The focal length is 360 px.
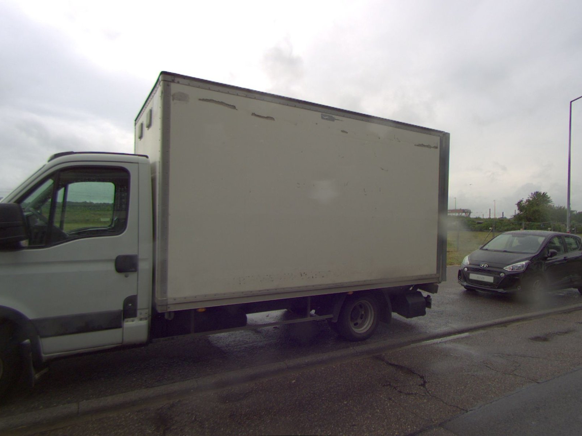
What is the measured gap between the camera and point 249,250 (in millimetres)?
3906

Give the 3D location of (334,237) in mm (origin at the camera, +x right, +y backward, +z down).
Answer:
(551, -4492, 236)

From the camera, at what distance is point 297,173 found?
4175 millimetres

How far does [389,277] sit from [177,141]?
10.7 feet

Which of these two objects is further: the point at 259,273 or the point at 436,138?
the point at 436,138

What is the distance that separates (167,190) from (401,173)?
3207mm

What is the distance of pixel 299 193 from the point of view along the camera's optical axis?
13.8 ft

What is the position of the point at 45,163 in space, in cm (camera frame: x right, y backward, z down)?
(-215, -319, -46)

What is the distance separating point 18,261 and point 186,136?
1.76 meters

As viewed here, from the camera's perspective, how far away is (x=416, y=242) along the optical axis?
5248 mm

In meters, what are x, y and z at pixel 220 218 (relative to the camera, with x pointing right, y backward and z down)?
(-0.73, -3.75, 0.00)

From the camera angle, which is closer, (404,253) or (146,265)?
(146,265)

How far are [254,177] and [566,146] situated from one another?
2264 cm

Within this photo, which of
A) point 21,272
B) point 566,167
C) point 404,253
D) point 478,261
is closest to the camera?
point 21,272

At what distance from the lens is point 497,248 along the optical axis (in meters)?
8.30

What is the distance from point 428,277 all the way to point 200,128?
3925 mm

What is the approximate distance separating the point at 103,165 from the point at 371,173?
3.16 m

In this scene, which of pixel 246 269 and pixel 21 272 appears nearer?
pixel 21 272

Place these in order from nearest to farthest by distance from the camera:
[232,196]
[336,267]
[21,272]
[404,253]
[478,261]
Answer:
[21,272] < [232,196] < [336,267] < [404,253] < [478,261]

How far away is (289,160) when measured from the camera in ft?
13.5

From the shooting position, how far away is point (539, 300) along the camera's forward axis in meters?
7.64

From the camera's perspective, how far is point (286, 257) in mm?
4155

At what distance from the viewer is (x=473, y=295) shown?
26.0 ft
